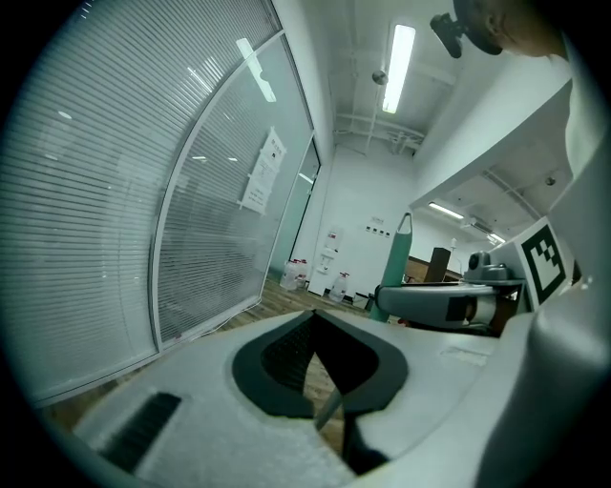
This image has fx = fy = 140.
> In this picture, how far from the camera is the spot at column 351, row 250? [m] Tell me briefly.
Depth: 2.66 metres.
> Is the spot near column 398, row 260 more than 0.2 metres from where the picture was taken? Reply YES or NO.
NO
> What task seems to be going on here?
Unclear; no object is clearly being handled.
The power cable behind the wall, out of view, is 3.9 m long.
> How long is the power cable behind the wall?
The power cable behind the wall is 3.9 m long.
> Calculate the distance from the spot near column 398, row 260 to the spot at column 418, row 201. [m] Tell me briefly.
Roughly 2.83 metres.
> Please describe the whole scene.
A wide-angle view looks past a gripper with black jaws into a white-walled indoor space with long ceiling lights. On the left is a glass partition with striped blinds and a paper notice, and some clear plastic bottles stand on the floor near the far wall. On the right are some equipment with a black-and-white square marker and part of a person wearing something dark on their head.
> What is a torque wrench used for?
Tightening bolts to a set torque.
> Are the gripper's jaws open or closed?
The gripper's jaws look partly open, with a gap between them.
